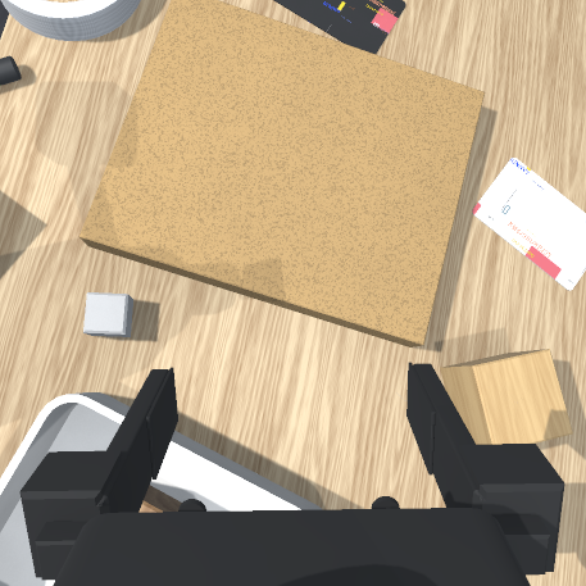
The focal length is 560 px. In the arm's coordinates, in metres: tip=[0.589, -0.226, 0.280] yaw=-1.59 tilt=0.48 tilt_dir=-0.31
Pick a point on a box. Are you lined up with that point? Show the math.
Box: pixel (289, 169)
Going straight down, the gripper lands at: (251, 385)
Offset right in the picture ~ 0.023 m
Offset up in the picture ~ 0.130 m
Picture right, in the arm's axes = (cos(yaw), sin(yaw)) = (cos(-1.59), sin(-1.59)) = (-0.019, -1.000)
Picture up, in the arm's axes = (-sin(yaw), cos(yaw)) = (1.000, -0.019)
Move = offset right * picture right + offset up * picture up = 0.023 * (-0.019, -1.000) + 0.130 * (1.000, -0.019) = (0.130, -0.025) m
New position = tip + move = (0.589, -0.226) + (0.130, -0.025) = (0.719, -0.251) m
Length of the move = sqrt(0.130**2 + (-0.025)**2) = 0.132 m
Lined up (within 0.02 m)? 0.132 >= 0.02, so no
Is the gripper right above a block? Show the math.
Block: pixel (108, 314)
Going straight down, the gripper lands at: (251, 385)
Offset right in the picture ~ -0.082 m
Offset up in the picture ~ 0.042 m
Picture right, in the arm's axes = (cos(yaw), sin(yaw)) = (cos(-1.59), sin(-1.59)) = (-0.019, -1.000)
Picture up, in the arm's axes = (-sin(yaw), cos(yaw)) = (1.000, -0.019)
Move = offset right * picture right + offset up * picture up = -0.082 * (-0.019, -1.000) + 0.042 * (1.000, -0.019) = (0.044, 0.081) m
New position = tip + move = (0.589, -0.226) + (0.044, 0.081) = (0.633, -0.145) m
Length of the move = sqrt(0.044**2 + 0.081**2) = 0.092 m
Lined up (within 0.02 m)? 0.092 >= 0.02, so no
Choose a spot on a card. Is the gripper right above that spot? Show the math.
Card: pixel (540, 223)
Going straight down, the gripper lands at: (251, 385)
Offset right in the picture ~ 0.200 m
Offset up in the picture ~ 0.105 m
Picture right, in the arm's axes = (cos(yaw), sin(yaw)) = (cos(-1.59), sin(-1.59)) = (-0.019, -1.000)
Picture up, in the arm's axes = (-sin(yaw), cos(yaw)) = (1.000, -0.019)
Move = offset right * picture right + offset up * picture up = 0.200 * (-0.019, -1.000) + 0.105 * (1.000, -0.019) = (0.101, -0.202) m
New position = tip + move = (0.589, -0.226) + (0.101, -0.202) = (0.690, -0.428) m
Length of the move = sqrt(0.101**2 + (-0.202)**2) = 0.226 m
Lined up (within 0.02 m)? 0.226 >= 0.02, so no
